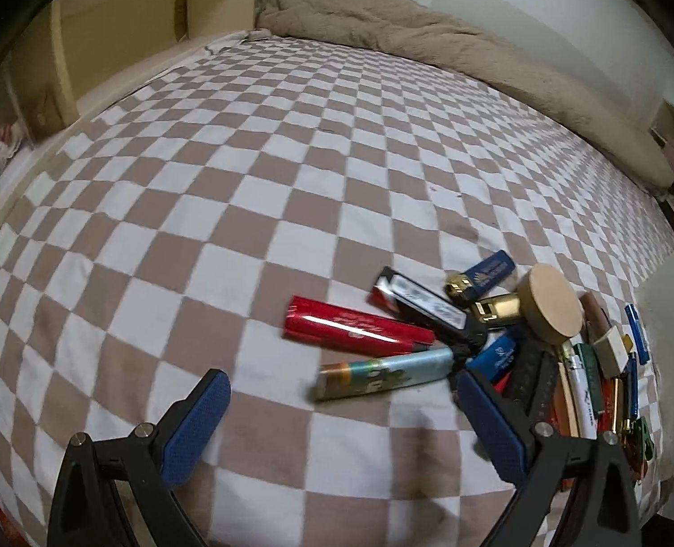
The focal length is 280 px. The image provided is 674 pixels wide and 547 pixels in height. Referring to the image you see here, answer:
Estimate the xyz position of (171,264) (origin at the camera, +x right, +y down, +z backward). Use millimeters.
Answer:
(-99, -7, -144)

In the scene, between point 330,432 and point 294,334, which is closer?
point 330,432

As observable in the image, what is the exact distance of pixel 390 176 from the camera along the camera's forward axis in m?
0.244

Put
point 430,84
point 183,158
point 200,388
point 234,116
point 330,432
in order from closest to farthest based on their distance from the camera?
point 200,388 → point 330,432 → point 183,158 → point 234,116 → point 430,84

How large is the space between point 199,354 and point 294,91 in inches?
14.74

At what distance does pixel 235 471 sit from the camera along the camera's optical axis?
0.294 feet

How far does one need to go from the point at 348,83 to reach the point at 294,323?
43.8cm

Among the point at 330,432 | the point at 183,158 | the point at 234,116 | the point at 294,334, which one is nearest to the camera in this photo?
the point at 330,432

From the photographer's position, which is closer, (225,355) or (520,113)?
(225,355)

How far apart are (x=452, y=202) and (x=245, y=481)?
266 mm

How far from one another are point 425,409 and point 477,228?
0.172 meters

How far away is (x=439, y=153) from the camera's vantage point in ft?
0.975

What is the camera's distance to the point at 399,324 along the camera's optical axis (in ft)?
0.469

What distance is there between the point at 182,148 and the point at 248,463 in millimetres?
258

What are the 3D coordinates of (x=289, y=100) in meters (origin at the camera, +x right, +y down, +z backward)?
(-0.063, -0.231, -0.310)

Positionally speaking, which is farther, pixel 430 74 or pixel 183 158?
pixel 430 74

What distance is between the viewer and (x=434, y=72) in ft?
1.964

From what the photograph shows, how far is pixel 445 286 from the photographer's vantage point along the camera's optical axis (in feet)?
0.578

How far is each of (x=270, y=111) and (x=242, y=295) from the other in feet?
0.822

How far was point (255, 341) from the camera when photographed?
0.425 feet

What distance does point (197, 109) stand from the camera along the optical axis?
10.37 inches

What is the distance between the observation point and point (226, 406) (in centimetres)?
10.0

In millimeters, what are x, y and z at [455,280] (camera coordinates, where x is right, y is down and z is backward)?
(80, 4, -175)
